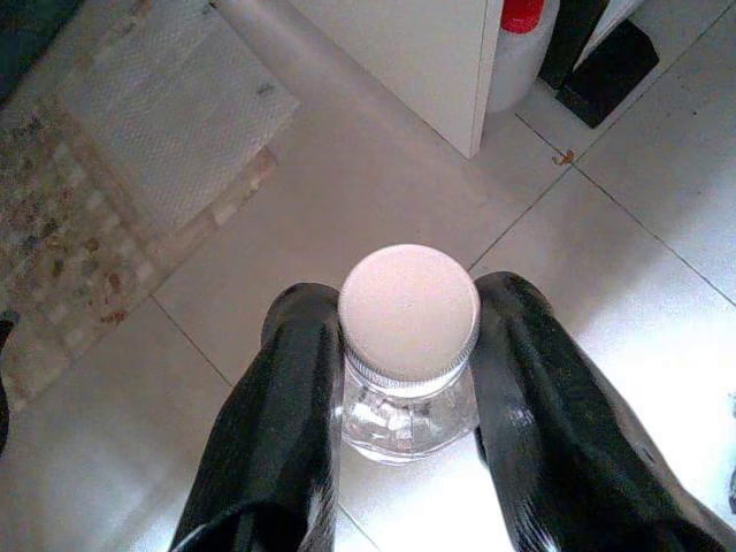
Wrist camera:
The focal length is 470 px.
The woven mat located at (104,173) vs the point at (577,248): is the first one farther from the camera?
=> Yes.
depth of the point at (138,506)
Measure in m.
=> The point at (138,506) sits 0.768 m from the camera.
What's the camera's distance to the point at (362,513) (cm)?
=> Seen from the camera, the point at (362,513) lies at a depth of 68.6 cm.
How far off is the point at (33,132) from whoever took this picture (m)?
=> The distance between the lens and the point at (33,132) is 0.824 m.
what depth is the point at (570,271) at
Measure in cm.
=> The depth of the point at (570,271) is 64.2 cm.
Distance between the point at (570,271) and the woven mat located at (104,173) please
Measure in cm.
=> The vector from the point at (570,271) to the woven mat located at (104,173) has a length of 76.4 cm.
